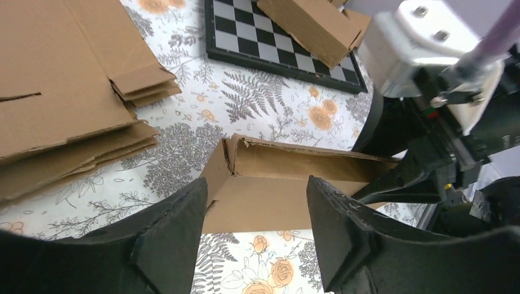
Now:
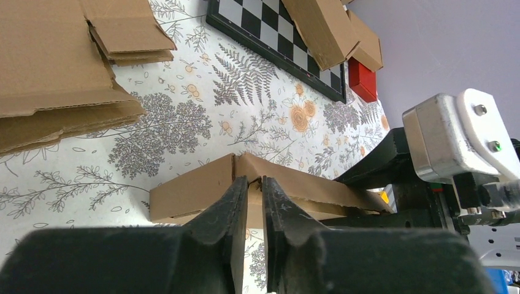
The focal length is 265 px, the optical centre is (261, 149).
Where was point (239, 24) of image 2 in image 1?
[237, 51]
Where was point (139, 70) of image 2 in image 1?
[158, 109]
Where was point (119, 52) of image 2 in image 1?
[131, 92]
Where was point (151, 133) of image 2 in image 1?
[177, 156]
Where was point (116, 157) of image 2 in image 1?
[149, 181]
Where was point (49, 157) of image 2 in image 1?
[97, 189]
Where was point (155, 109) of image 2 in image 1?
[177, 136]
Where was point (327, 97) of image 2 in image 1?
[346, 92]
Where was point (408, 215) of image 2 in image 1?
[411, 149]
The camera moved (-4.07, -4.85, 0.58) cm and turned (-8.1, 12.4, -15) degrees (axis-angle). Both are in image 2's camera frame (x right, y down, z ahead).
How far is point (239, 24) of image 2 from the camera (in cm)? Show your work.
Match in image 1: (237, 51)
Lens distortion: small
With the camera's turn undone = (237, 51) rotated by (8.1, -12.4, 15) degrees = (209, -10)
Parallax in y = -10 − 24 = -34 px
Pixels from centre = -10 − 149 = -159 px
Depth = (focal length × move down − pixels from centre × move ahead) ÷ parallax = (265 × (-4.85) − (-159) × 0.58) ÷ (-34) = (-1285.25 − (-92.22)) ÷ (-34) = -1193.03 ÷ (-34) = 35.1 cm
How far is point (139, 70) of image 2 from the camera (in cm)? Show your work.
Match in image 1: (158, 109)
Lens distortion: small
With the camera's turn undone = (158, 109) rotated by (8.1, -12.4, 15) degrees = (101, 25)
Parallax in y = 25 − 70 = -45 px
Pixels from centre = 25 − 149 = -124 px
Depth = (focal length × move down − pixels from centre × move ahead) ÷ parallax = (265 × (-4.85) − (-124) × 0.58) ÷ (-45) = (-1285.25 − (-71.92)) ÷ (-45) = -1213.33 ÷ (-45) = 27.0 cm
